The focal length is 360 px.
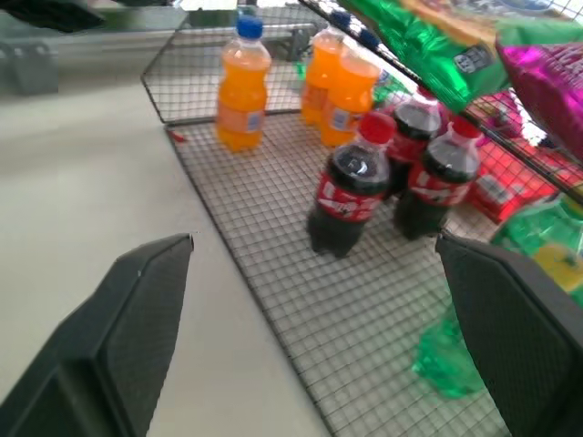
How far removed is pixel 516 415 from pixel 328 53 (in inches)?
19.05

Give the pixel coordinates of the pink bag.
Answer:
[546, 65]

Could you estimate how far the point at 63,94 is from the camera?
511 mm

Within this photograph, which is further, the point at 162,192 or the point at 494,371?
the point at 162,192

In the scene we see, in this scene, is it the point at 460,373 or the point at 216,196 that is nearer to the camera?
the point at 460,373

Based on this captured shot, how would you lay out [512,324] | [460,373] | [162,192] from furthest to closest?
[162,192] > [460,373] > [512,324]

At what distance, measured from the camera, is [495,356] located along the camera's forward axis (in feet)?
0.247

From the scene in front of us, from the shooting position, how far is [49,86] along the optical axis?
49.2cm

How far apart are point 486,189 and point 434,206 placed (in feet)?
0.410

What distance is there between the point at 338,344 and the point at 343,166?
0.532ft

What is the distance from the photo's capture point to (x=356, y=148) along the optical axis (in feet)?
1.045

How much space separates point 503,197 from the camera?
450mm

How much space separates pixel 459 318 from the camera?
3.61 inches

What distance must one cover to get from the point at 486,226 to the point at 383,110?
8.32 inches

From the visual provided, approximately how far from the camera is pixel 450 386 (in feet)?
1.006

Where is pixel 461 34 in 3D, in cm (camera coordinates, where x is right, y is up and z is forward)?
(9.9, 10.4, 20.2)

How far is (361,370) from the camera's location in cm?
31.5

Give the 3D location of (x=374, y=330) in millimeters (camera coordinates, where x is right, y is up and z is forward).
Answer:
(85, -109, 345)
